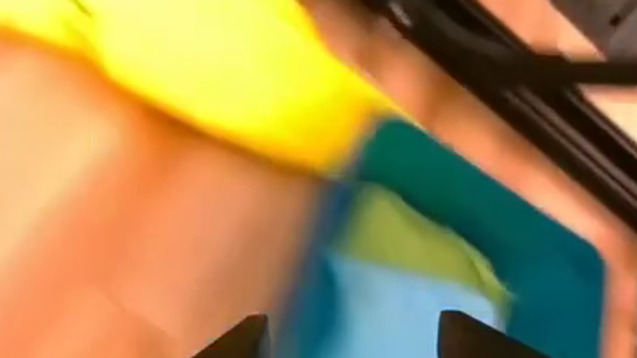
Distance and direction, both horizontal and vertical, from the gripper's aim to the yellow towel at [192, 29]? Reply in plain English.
Move 7.4 centimeters to the left and 6.9 centimeters up.
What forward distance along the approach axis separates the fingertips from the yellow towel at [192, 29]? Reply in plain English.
Still 22.2 centimeters.
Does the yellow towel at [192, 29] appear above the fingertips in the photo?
Yes.
